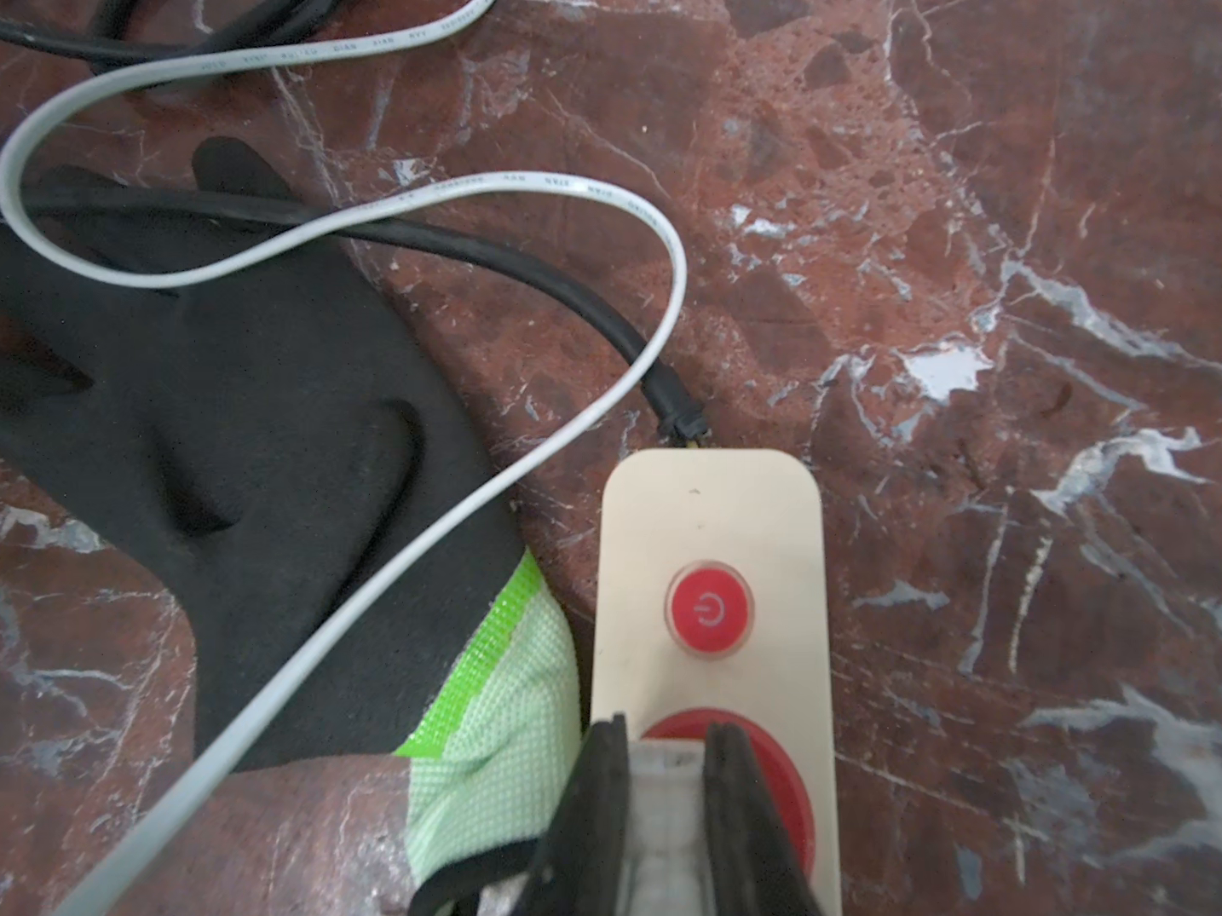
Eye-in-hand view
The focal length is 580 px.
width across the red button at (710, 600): 1.6 cm
